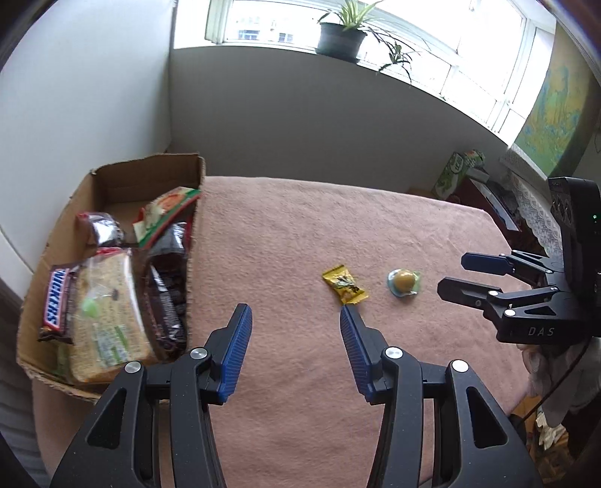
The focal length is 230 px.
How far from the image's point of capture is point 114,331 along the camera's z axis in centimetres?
12.3

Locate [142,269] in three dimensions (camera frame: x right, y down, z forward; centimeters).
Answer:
(-13.7, 1.8, 17.4)

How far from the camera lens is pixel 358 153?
77.3cm

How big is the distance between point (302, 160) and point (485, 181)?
0.857 metres

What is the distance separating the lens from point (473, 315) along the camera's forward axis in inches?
9.47

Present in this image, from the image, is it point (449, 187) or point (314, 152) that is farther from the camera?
point (449, 187)

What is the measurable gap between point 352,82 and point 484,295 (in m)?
0.704

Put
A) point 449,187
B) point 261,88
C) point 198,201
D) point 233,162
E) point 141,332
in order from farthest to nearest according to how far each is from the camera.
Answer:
point 449,187
point 233,162
point 261,88
point 198,201
point 141,332

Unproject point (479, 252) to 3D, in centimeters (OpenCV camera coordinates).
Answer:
(34.5, 0.5, 33.6)

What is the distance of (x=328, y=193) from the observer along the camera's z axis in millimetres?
336

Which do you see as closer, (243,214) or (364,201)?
(243,214)

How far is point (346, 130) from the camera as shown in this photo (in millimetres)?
696

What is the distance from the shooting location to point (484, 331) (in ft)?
0.738

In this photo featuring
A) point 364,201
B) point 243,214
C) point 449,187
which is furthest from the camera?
point 449,187

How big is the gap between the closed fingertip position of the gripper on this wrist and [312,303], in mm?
93

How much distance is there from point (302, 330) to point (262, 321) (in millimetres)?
37

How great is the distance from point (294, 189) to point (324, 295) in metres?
0.169

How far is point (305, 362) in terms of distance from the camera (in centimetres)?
17.9

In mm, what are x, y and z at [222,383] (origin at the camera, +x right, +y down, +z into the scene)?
(-25, 46, 67)

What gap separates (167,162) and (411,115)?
0.805 meters

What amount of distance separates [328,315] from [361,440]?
126 mm

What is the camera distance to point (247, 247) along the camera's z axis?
0.811ft

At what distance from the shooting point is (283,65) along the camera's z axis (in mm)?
504

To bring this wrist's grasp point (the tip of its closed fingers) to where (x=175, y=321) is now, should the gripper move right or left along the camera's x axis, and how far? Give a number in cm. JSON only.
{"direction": "left", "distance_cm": 8.6}

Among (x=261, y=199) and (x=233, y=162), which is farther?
(x=233, y=162)

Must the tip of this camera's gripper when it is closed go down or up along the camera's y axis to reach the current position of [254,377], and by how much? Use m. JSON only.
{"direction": "down", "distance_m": 0.067}

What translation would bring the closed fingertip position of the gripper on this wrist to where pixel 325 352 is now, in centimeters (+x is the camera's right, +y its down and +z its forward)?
(2.5, 5.6, 5.8)
